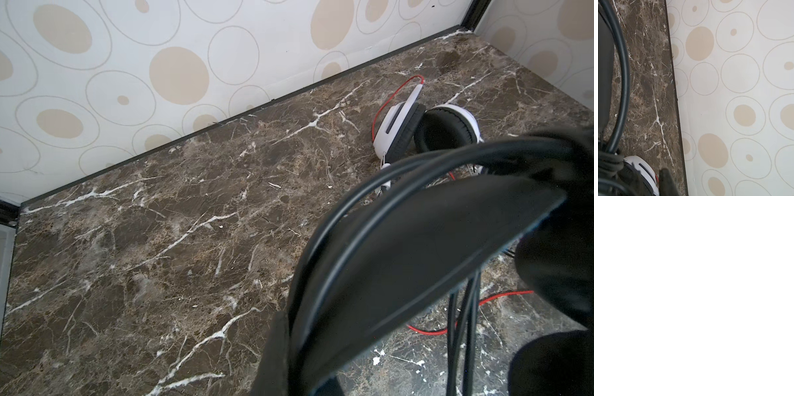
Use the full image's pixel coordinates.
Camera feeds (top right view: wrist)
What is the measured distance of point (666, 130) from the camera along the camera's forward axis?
53.9cm

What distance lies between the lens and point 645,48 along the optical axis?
1.565 feet

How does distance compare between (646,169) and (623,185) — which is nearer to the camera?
(623,185)

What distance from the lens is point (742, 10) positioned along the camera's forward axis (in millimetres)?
481

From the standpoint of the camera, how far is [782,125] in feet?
1.562

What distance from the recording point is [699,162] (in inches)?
24.17

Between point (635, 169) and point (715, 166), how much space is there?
314mm

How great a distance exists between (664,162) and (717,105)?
0.778ft

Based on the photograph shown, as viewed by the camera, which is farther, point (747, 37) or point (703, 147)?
point (703, 147)

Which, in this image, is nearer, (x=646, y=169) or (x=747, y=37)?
(x=646, y=169)

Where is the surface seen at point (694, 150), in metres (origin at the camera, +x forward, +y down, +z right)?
(0.620, 0.174, -0.013)

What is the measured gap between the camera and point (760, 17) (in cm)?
46.4

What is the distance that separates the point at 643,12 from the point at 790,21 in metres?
0.384

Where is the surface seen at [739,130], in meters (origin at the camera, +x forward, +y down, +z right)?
(0.533, 0.087, 0.115)

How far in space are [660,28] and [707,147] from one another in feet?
1.349

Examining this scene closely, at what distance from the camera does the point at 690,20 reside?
22.14 inches

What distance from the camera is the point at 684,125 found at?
628 mm
